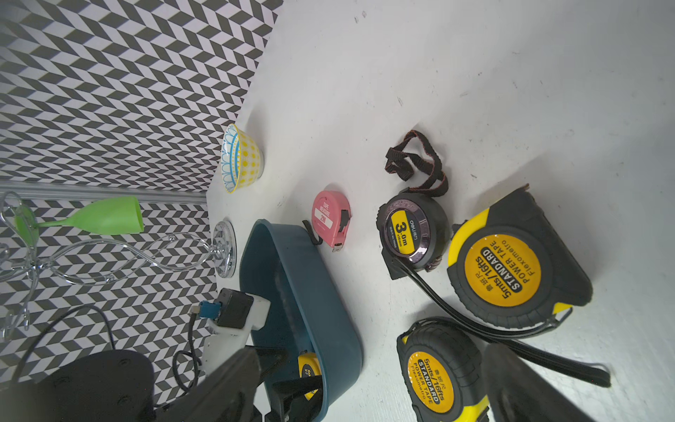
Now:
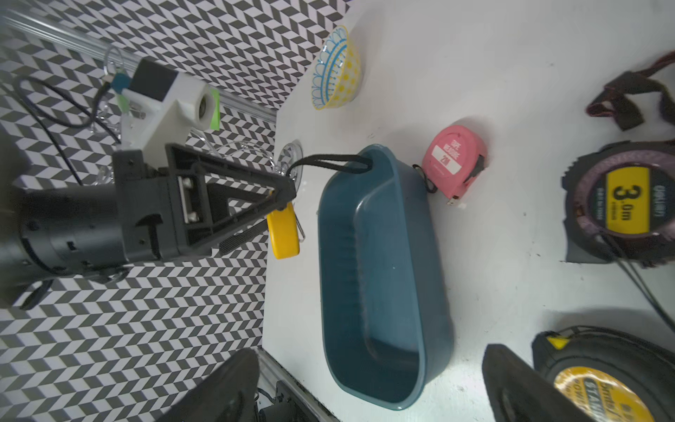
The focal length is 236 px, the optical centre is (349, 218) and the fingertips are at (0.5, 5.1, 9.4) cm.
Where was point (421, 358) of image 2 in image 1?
[323, 384]
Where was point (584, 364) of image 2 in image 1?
[415, 350]
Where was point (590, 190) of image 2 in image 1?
[386, 229]
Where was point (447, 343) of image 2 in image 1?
[358, 364]
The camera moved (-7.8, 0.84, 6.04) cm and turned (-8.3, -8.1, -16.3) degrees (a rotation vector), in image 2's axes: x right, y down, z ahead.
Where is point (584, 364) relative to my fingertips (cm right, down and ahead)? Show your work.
Match in image 1: (415, 350)
Lens distortion: small
With the camera's turn undone = (415, 350) rotated by (8.3, 8.1, 16.3) degrees = (411, 329)
Disparity in x = 411 - 584 = -173 px
Pixels from centre = 411 - 349 = 62 px
Depth = (focal length × move right - pixels from centre × move ahead) / disparity = (236 × (-7.8) - 62 × 6.04) / (-173) = (-1840.8 - 374.48) / (-173) = -2215.28 / (-173) = 12.8 cm
Right of the camera ≈ 12.8 cm
Down from the camera ≈ 7.4 cm
From the fingertips = (right, down, depth) - fingertips = (12.8, 7.4, 12.8) - (0.5, 5.1, 9.4) = (12.3, 2.3, 3.4) cm
Would the fingertips close on that exact spot? no
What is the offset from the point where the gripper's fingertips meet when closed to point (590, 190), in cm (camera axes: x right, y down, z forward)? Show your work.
Match in image 1: (386, 229)
Lens distortion: small
With the camera's turn undone = (386, 229) rotated by (8.3, 8.1, 16.3) degrees = (421, 210)
Disparity in x = 421 - 590 = -169 px
Pixels from centre = 421 - 349 = 72 px
Depth = (focal length × move right - pixels from centre × move ahead) / disparity = (236 × (-7.8) - 72 × 6.04) / (-169) = (-1840.8 - 434.88) / (-169) = -2275.68 / (-169) = 13.5 cm
Right of the camera = (x - centre x) × depth / focal length = (590 - 349) × 13.5 / 236 = 13.8 cm
Down from the camera = (y - centre y) × depth / focal length = (190 - 218) × 13.5 / 236 = -1.6 cm
From the fingertips = (right, down, depth) - fingertips = (13.8, -1.6, 13.5) - (0.5, 5.1, 9.4) = (13.3, -6.7, 4.1) cm
Would the fingertips close on that exact spot? no
